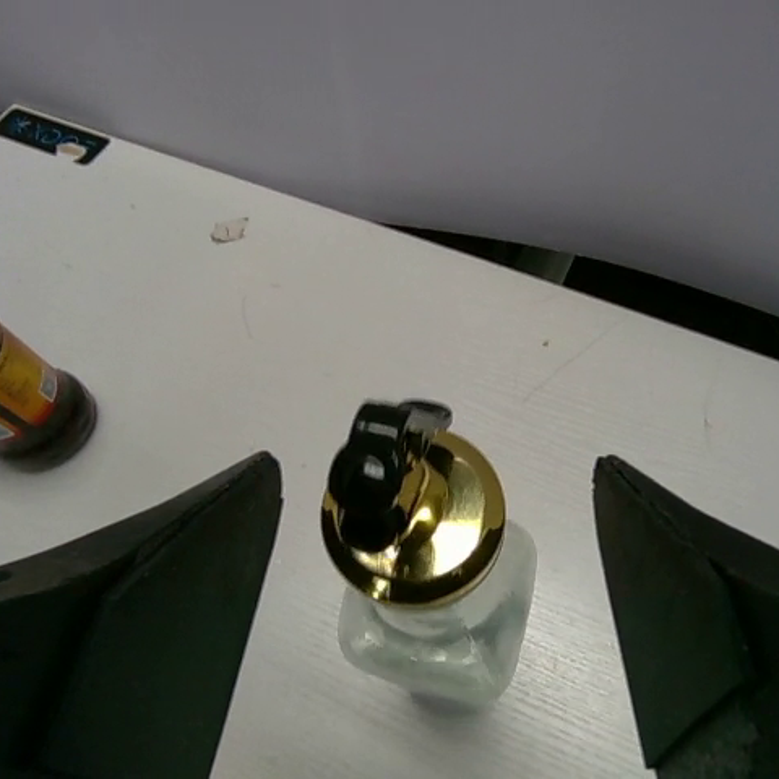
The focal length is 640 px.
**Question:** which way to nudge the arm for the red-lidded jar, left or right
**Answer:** Left, no doubt.

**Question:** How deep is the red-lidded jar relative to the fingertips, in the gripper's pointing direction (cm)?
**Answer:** Roughly 14.0 cm.

